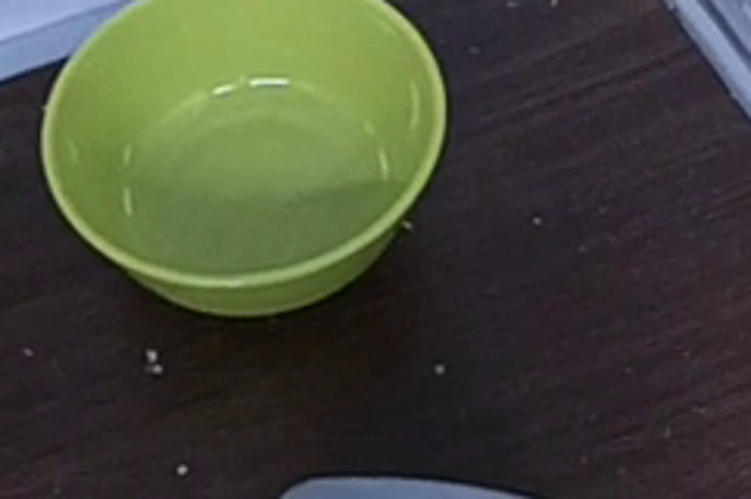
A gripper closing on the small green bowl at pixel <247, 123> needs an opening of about 11.0 cm.
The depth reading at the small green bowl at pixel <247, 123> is 32.9 cm.
